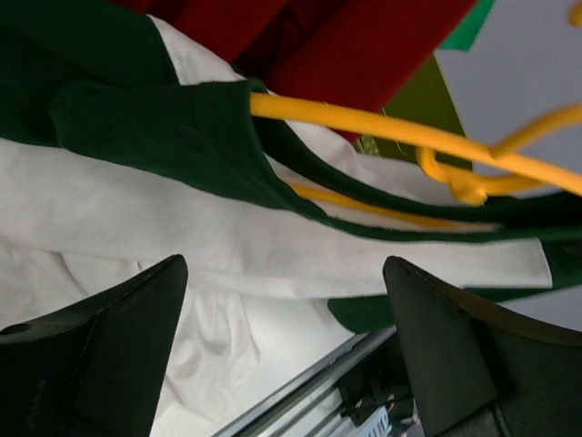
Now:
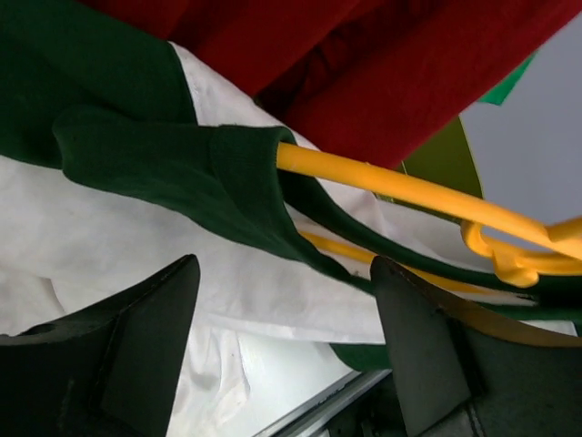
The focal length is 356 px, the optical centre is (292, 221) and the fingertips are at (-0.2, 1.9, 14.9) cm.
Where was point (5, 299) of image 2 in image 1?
[22, 277]
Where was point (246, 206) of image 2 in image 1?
[231, 156]
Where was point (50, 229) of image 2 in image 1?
[57, 206]
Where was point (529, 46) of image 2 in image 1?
out of view
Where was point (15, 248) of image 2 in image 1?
[26, 227]
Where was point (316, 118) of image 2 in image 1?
[293, 79]
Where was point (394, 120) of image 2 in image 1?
[365, 69]
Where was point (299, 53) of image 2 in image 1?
[270, 15]
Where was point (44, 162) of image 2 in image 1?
[43, 142]
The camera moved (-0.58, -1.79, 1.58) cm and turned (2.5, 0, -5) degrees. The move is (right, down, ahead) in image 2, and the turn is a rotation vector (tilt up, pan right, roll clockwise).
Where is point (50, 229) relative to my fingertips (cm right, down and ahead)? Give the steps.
In image 1: (57, 206)
Lens distortion: small
Without the rotation = (57, 206) rotated by (-2.5, 0, 5) degrees = (59, 201)
Parallax in y = 201 − 229 = -28 px
Pixels from centre = 201 − 221 = -20 px
Depth = (focal length × move down − pixels from centre × move ahead) / parallax = (356 × (-1.79) − (-20) × 1.58) / (-28) = (-637.24 − (-31.6)) / (-28) = -605.64 / (-28) = 21.6 cm
Right of the camera ≈ -14.9 cm
Down from the camera ≈ 0.5 cm
From the fingertips = (right, down, depth) − fingertips = (-14.9, 0.5, 21.6) − (-0.2, 1.9, 14.9) = (-14.7, -1.4, 6.7) cm
If I closed now, would that point be between the fingertips? no
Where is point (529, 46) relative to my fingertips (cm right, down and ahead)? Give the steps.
In image 1: out of view, so can't triangulate
Depth ≈ 14.7 cm
Right of the camera ≈ 10.0 cm
Down from the camera ≈ -7.3 cm
From the fingertips = (right, down, depth) − fingertips = (10.0, -7.3, 14.7) − (-0.2, 1.9, 14.9) = (10.2, -9.2, -0.2) cm
If I closed now, would that point be between the fingertips? no
